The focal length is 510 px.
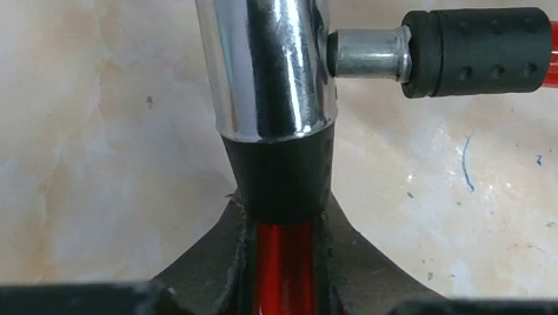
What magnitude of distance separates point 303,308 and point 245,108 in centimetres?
5.0

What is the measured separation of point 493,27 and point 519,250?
115mm

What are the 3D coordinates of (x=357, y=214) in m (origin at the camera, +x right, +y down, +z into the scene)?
(0.026, 0.019, 0.171)

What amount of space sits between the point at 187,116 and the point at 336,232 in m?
0.08

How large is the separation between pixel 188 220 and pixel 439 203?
8.4cm

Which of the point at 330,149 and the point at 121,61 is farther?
the point at 121,61

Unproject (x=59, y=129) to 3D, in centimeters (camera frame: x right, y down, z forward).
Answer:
(-6.8, -0.9, 15.7)

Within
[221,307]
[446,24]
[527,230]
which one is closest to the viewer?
[221,307]

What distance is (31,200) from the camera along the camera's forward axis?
157 millimetres

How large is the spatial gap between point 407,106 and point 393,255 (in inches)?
2.00

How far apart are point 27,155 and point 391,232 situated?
0.12 metres

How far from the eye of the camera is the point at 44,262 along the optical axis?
0.521 feet

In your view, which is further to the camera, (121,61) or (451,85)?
(121,61)

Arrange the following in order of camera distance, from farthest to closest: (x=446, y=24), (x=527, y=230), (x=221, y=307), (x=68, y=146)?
(x=527, y=230)
(x=68, y=146)
(x=446, y=24)
(x=221, y=307)

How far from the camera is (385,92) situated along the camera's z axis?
0.17 metres

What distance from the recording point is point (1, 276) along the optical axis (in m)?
0.16

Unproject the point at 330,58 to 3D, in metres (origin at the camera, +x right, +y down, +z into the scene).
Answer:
(0.010, -0.019, 0.096)

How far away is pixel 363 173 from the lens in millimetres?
170

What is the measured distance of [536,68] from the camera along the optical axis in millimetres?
91

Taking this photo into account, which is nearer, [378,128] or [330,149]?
[330,149]

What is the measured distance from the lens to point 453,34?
3.52 inches

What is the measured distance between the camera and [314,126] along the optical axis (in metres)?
0.10

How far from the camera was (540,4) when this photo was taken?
0.17m
